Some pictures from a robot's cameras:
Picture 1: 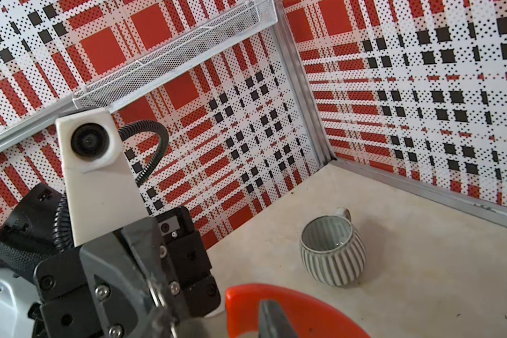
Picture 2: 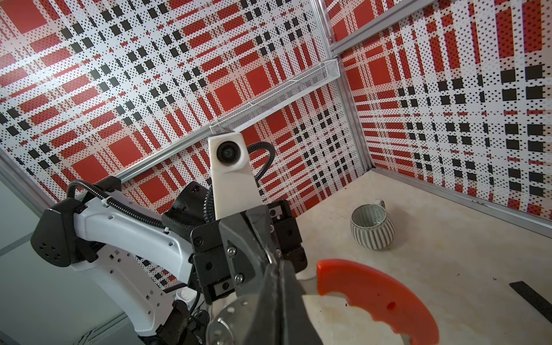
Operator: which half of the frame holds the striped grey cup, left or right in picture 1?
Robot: Right.
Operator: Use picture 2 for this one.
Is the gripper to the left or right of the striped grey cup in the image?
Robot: Left.
